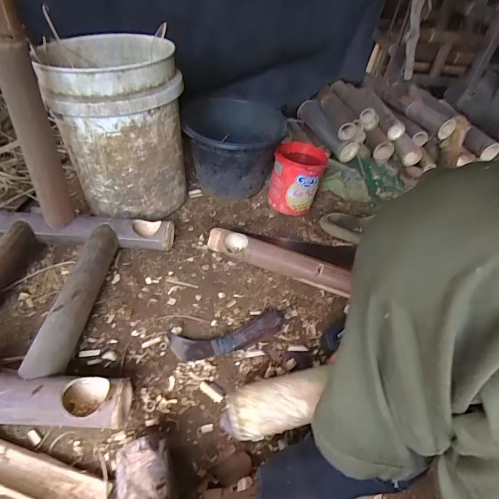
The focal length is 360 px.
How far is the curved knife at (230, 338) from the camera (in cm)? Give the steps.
Edges: (170, 348), (284, 320)
Real size across the view ≈ 22.5 cm
Apparent size = √((284 - 170)² + (348 - 320)²) = 117 px
Depth = focal length × real size / apparent size = 360 × 22.5 / 117 = 69.2 cm
